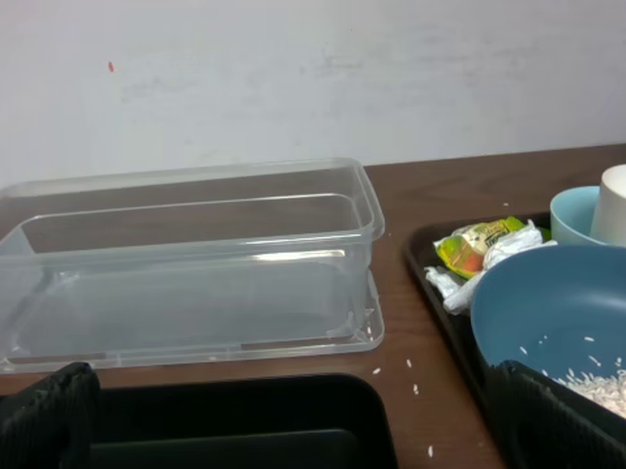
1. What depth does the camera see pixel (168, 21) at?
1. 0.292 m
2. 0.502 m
2
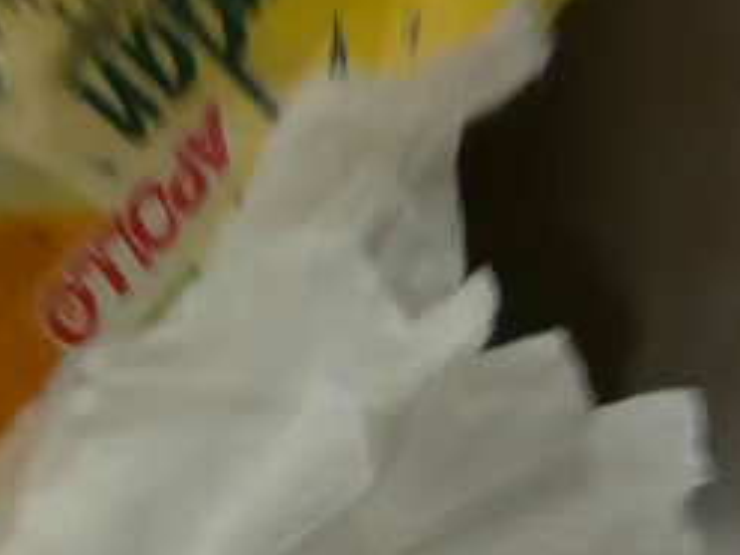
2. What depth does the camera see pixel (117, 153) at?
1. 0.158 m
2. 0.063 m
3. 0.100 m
3
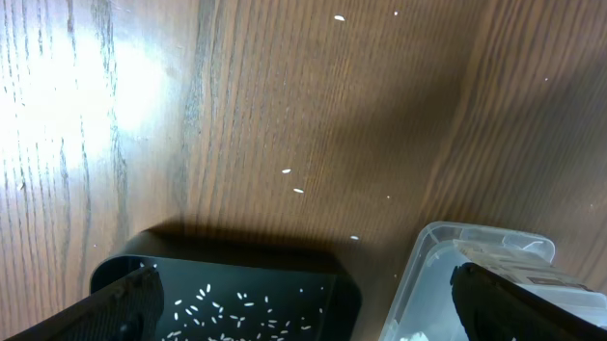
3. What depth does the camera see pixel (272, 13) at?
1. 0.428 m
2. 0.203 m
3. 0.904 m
2
